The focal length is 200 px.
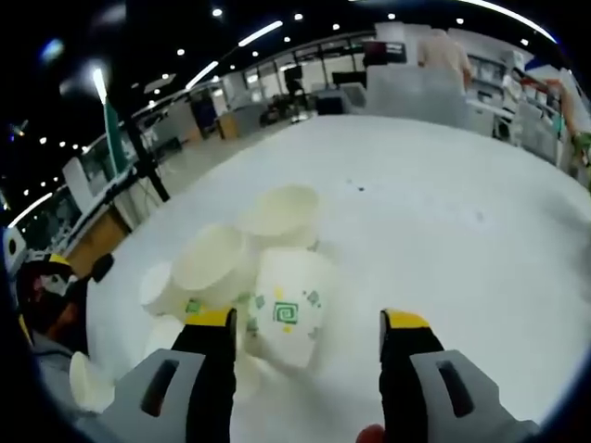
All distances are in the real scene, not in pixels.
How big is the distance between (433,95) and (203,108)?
564.0 cm

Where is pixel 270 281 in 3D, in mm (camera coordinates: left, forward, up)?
(18, 133, -42)

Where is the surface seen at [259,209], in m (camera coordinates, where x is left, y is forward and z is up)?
(0.033, 0.181, 0.011)

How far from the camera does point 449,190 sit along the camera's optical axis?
25.5cm

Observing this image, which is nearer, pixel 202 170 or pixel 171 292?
pixel 171 292

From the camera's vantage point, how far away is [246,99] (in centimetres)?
439.9

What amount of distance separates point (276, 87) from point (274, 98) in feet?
1.17

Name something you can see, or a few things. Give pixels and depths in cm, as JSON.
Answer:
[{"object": "green-patterned cup", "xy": [289, 310], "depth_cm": 12.1}, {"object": "tripod", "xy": [147, 175], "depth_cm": 52.9}, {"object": "white table", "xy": [444, 203], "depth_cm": 23.6}]

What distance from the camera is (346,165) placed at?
0.39 m

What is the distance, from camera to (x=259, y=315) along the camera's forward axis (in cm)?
12.1

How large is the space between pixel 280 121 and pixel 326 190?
524.4 cm

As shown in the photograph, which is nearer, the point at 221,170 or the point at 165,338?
the point at 165,338

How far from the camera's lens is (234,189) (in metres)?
0.43

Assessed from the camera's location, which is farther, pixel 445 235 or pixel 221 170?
pixel 221 170

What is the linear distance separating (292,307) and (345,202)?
207mm

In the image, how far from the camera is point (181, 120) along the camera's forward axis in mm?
4388

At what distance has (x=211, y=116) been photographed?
15.122 ft

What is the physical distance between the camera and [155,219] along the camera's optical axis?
0.44 meters
